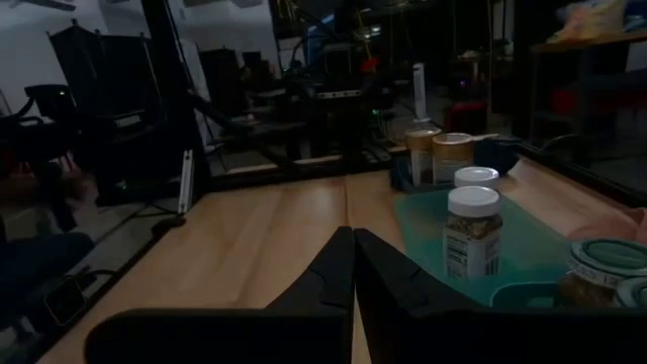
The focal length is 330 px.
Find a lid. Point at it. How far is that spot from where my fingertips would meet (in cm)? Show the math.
Where the fingertips would meet: pixel (358, 239), depth ≈ 10.9 cm
Lid: pixel (475, 201), depth ≈ 29.3 cm
Forward = object depth − fingertip depth = 29.3 − 10.9 = 18.4 cm
Right of the fingertips ≈ 12.2 cm
Down from the fingertips ≈ -0.2 cm
Distance = √(forward² + right² + down²) = √(18.4² + 12.2² + (-0.2)²) = 22.1 cm
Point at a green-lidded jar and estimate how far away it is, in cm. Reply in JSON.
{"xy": [608, 261], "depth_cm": 18.2}
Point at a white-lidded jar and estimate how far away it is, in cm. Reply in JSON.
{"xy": [470, 176], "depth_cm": 35.2}
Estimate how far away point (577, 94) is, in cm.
254.6
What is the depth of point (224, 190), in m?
0.784
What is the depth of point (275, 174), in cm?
78.3
